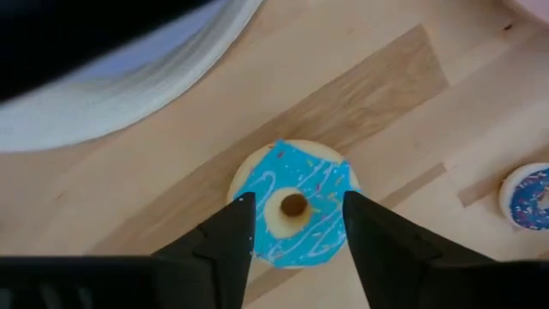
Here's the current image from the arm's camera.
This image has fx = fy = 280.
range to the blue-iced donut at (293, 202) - 17.2 centimetres
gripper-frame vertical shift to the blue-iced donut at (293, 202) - down by 2.9 centimetres
